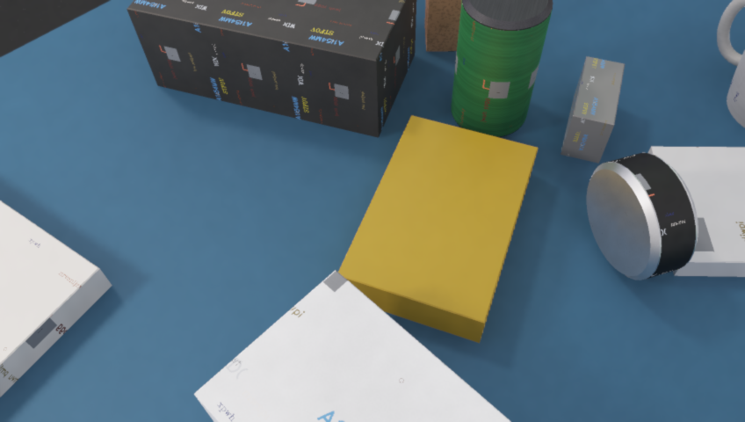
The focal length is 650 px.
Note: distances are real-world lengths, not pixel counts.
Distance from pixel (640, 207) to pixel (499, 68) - 148 mm
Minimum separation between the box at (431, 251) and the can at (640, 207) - 43 mm
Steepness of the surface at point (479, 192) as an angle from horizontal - 0°
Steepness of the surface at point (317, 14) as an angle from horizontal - 0°
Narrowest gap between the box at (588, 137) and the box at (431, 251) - 33 mm
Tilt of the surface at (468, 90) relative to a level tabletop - 90°
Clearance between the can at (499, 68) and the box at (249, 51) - 50 mm
